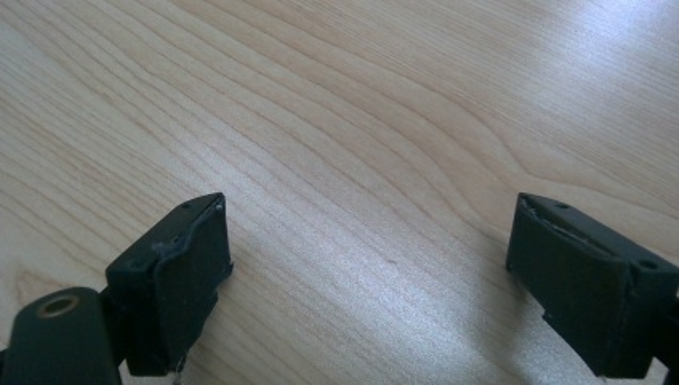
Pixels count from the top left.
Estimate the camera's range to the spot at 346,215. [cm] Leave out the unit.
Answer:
11.0
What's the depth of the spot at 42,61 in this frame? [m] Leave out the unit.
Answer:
0.141
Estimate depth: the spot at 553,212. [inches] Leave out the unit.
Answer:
2.9
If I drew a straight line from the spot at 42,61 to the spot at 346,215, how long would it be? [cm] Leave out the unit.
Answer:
14.1
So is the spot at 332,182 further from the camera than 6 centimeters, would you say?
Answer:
yes
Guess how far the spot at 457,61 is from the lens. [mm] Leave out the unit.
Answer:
143
